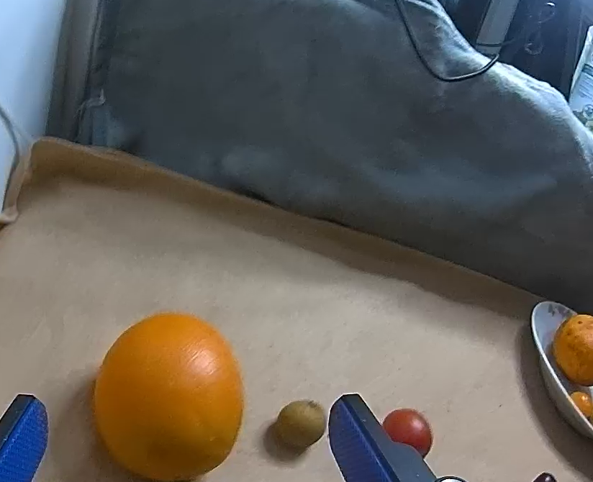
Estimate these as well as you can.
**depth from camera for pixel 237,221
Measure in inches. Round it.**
It's 13 inches away.

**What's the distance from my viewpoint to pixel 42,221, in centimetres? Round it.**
That's 26 centimetres.

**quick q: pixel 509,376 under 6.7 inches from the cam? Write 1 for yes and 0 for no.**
0

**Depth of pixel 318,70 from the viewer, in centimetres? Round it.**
Somewhere near 30 centimetres.

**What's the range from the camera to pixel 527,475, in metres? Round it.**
Depth: 0.25 metres.

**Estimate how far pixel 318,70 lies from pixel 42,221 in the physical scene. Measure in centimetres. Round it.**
It comes to 22 centimetres.

